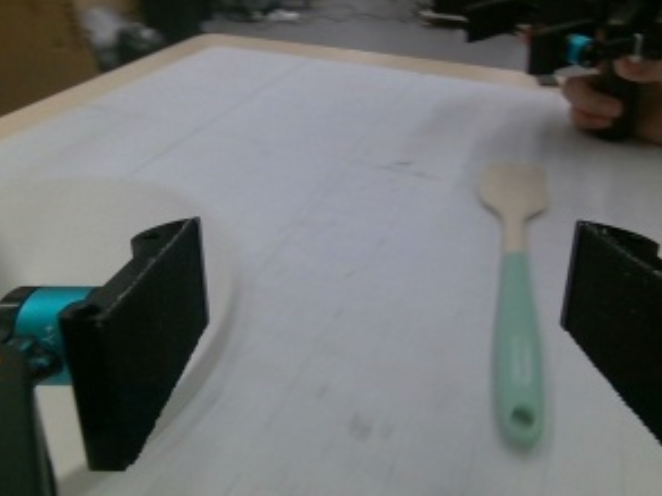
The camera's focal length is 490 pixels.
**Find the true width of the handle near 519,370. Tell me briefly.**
Just about 0.018 m.

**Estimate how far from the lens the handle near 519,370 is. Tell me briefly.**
It's about 0.191 m away.

